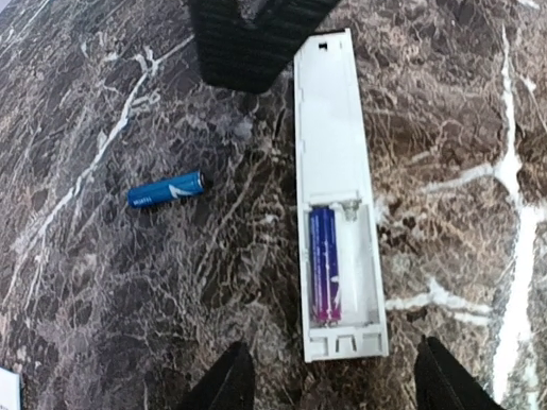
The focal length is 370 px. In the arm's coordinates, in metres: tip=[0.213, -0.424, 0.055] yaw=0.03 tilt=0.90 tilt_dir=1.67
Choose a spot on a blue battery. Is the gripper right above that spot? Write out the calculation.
Blue battery: pixel (169, 189)
Spot straight below the gripper: (341, 354)
Error right in the picture ≈ -0.081 m
Error up in the picture ≈ 0.070 m
Picture right, in the arm's axes = (cos(yaw), sin(yaw)) = (cos(0.03), sin(0.03)) = (1.000, 0.030)
Picture up, in the arm's axes = (-sin(yaw), cos(yaw)) = (-0.030, 1.000)
Move = error right × picture right + error up × picture up = -0.081 × (1.000, 0.030) + 0.070 × (-0.030, 1.000) = (-0.083, 0.068) m
Goal = tip + move = (0.213, -0.424) + (-0.083, 0.068) = (0.130, -0.356) m
Distance to move = √((-0.083)² + 0.068²) = 0.107 m
Lined up (within 0.02 m)? 0.107 ≥ 0.02, so no
